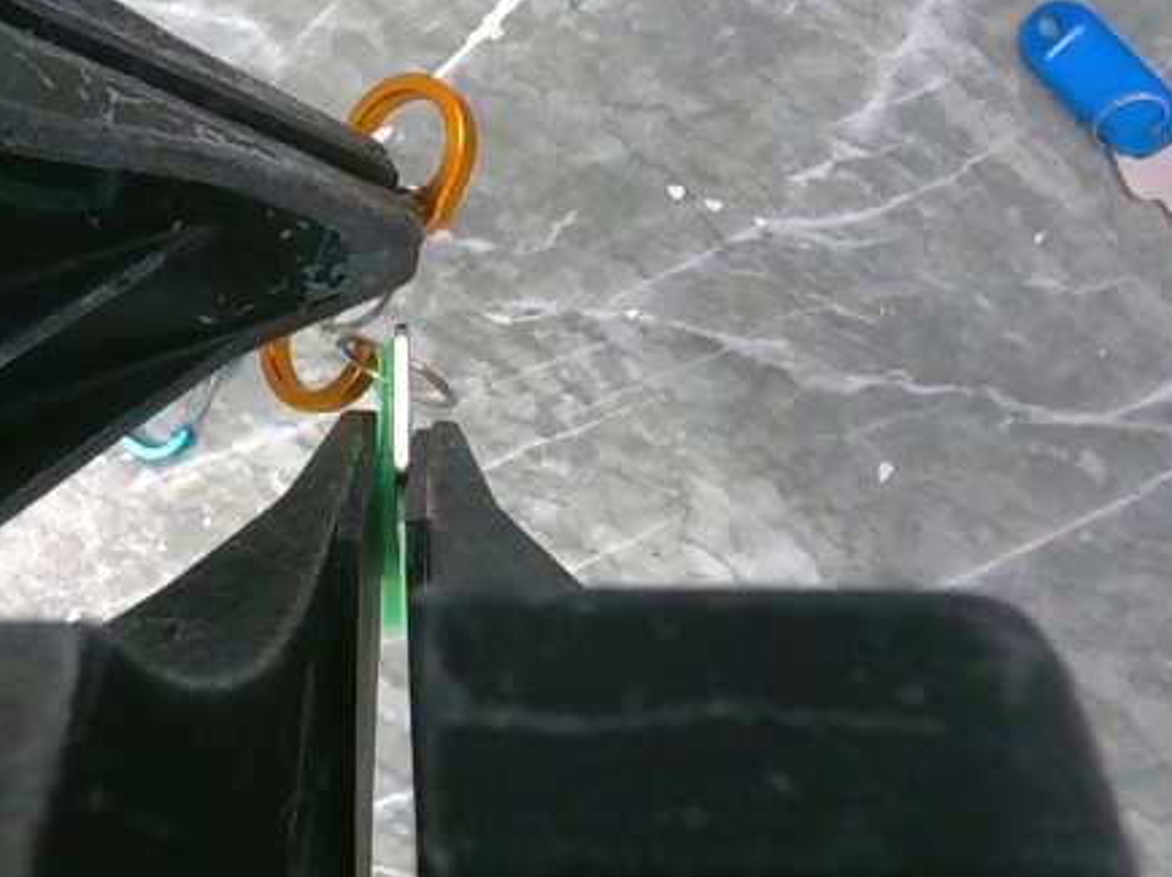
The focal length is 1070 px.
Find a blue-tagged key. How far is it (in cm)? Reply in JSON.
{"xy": [1070, 47], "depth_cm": 28.0}
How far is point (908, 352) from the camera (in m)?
0.285
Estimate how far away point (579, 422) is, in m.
0.289
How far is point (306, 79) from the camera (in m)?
0.298
